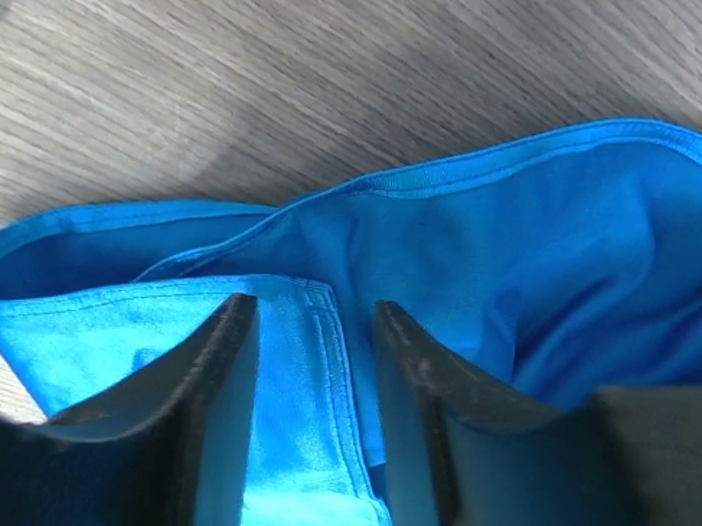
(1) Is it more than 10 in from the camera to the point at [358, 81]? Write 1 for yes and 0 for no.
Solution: 0
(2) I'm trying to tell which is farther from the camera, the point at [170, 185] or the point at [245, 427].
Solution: point at [170, 185]
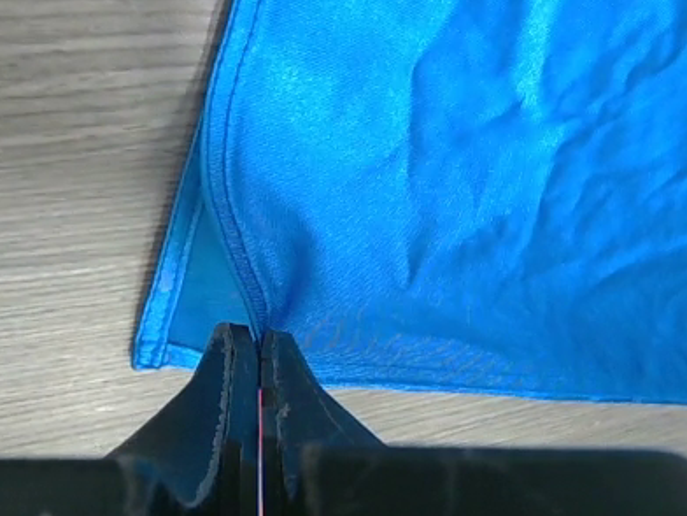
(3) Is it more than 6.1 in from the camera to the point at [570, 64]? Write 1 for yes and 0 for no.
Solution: 1
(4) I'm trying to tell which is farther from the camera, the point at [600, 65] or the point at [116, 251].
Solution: point at [600, 65]
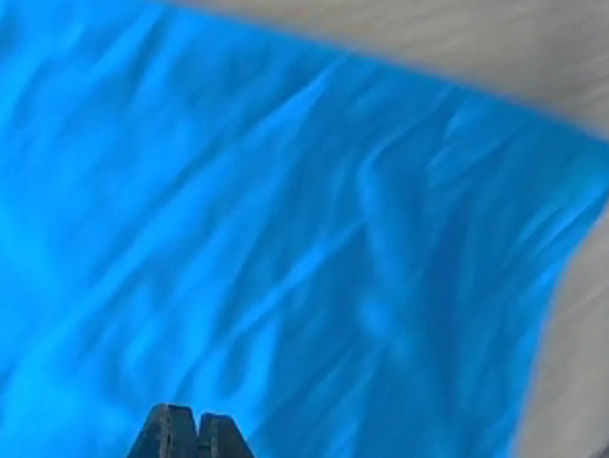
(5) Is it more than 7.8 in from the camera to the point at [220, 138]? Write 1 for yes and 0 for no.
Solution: 1
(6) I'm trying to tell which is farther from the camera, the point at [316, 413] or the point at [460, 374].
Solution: point at [460, 374]
